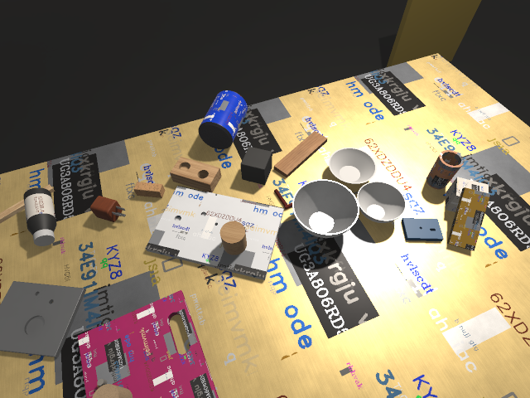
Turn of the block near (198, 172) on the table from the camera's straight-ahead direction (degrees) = 69
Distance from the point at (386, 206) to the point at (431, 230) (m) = 0.09
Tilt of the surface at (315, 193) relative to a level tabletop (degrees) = 61
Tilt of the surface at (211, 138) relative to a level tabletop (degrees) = 90
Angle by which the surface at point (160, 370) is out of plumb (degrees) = 90
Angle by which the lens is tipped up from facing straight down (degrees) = 35
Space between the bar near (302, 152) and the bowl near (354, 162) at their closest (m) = 0.05
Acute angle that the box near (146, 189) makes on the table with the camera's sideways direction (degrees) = 7
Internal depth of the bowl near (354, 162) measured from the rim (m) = 0.03
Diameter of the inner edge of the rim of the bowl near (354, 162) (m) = 0.09
